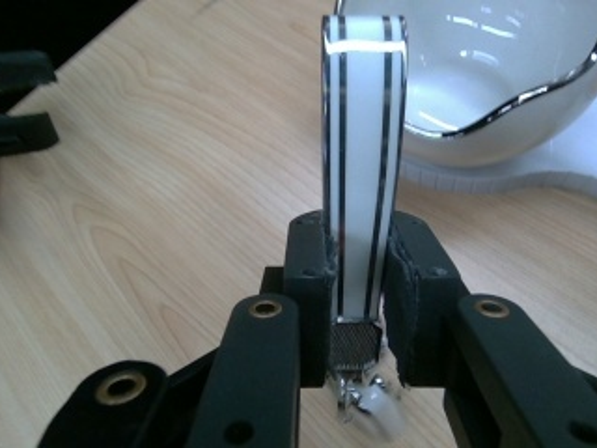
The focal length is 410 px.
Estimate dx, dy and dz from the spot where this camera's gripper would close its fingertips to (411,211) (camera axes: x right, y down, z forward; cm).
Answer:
(5.2, -1.4, 12.8)

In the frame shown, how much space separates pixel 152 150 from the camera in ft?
1.034

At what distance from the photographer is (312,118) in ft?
0.945

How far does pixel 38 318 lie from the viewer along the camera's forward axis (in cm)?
27.8

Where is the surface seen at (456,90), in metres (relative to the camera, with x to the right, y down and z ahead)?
(0.094, -0.080, 0.236)

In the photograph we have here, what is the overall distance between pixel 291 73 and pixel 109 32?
20.4cm

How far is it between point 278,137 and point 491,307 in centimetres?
23.6

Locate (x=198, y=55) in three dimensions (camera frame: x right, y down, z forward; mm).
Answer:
(-84, -143, 348)

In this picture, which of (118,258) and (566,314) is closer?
(566,314)

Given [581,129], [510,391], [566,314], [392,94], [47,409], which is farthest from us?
[47,409]

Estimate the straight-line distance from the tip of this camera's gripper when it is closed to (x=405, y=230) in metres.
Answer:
0.020

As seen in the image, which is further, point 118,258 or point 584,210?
point 118,258

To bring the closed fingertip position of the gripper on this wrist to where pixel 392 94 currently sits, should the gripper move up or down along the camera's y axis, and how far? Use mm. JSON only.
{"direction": "up", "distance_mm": 31}

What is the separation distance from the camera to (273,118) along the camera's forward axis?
0.977ft

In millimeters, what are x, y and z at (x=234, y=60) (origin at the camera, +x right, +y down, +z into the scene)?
(-52, -133, 334)

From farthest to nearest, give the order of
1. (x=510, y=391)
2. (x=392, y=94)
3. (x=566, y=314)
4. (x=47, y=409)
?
(x=47, y=409)
(x=566, y=314)
(x=392, y=94)
(x=510, y=391)

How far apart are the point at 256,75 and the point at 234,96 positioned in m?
0.025

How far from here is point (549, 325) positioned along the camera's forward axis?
19.6 cm

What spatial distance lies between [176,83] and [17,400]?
0.819ft

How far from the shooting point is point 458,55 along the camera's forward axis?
0.768ft

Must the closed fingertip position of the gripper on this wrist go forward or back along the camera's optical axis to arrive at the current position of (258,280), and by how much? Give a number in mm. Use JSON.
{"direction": "forward", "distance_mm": 136}

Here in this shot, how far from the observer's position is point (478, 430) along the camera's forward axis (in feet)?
0.209

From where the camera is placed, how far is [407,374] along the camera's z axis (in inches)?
3.12

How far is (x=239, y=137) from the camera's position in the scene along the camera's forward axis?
29.8cm

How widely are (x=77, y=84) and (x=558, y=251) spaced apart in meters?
0.400

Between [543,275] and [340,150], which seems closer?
[340,150]

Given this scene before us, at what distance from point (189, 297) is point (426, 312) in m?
0.204
